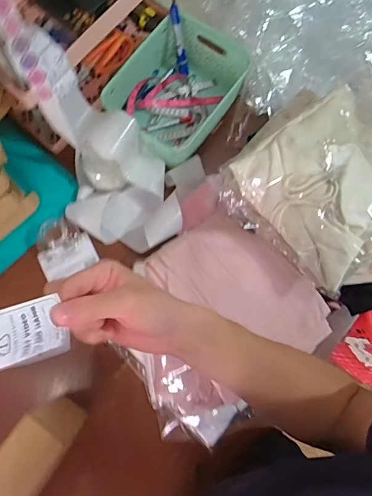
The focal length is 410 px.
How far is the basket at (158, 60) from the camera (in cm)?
79.8
